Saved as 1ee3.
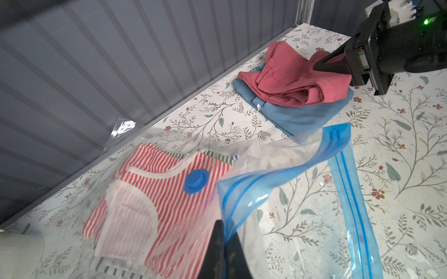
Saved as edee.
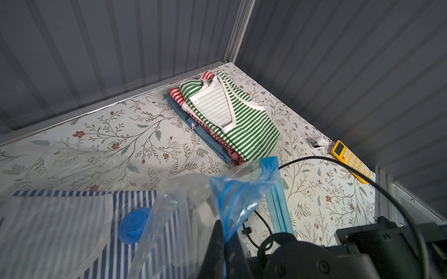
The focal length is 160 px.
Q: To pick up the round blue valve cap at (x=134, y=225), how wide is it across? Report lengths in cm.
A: 3.9 centimetres
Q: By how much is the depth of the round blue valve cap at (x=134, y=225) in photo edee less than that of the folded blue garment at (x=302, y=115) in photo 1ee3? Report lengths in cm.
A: 9.3 centimetres
